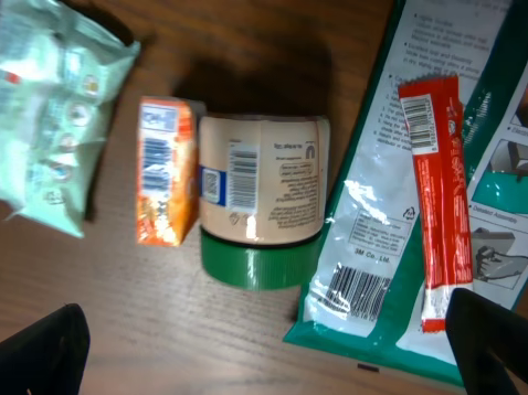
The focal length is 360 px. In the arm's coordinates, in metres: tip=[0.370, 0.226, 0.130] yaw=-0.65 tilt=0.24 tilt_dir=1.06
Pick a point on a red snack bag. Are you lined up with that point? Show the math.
Red snack bag: at (429, 97)
Going straight down, the gripper lands at: (262, 241)
Offset right in the image ≈ 0.090 m
Offset up in the image ≈ 0.068 m
Image right, in the arm's axes = (cos(yaw), sin(yaw)) = (cos(-0.65), sin(-0.65)) = (0.796, -0.605)
Image up, in the arm's axes = (-sin(yaw), cos(yaw)) = (0.605, 0.796)
Move = offset right × image right + offset up × image up = 0.090 × (0.796, -0.605) + 0.068 × (0.605, 0.796) = (0.113, 0.000) m
New position = tip + move = (0.370, 0.226) + (0.113, 0.000) = (0.483, 0.226) m
Distance to move = √(0.113² + 0.000²) = 0.113 m
Lined up (within 0.02 m)? 0.113 ≥ 0.02, so no
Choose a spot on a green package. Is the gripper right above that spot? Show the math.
Green package: at (57, 62)
Going straight down, the gripper lands at: (262, 241)
Offset right in the image ≈ -0.112 m
Offset up in the image ≈ 0.086 m
Image right, in the arm's axes = (cos(yaw), sin(yaw)) = (cos(-0.65), sin(-0.65)) = (0.796, -0.605)
Image up, in the arm's axes = (-sin(yaw), cos(yaw)) = (0.605, 0.796)
Move = offset right × image right + offset up × image up = -0.112 × (0.796, -0.605) + 0.086 × (0.605, 0.796) = (-0.037, 0.136) m
New position = tip + move = (0.370, 0.226) + (-0.037, 0.136) = (0.333, 0.362) m
Distance to move = √((-0.037)² + 0.136²) = 0.141 m
Lined up (within 0.02 m)? 0.141 ≥ 0.02, so no
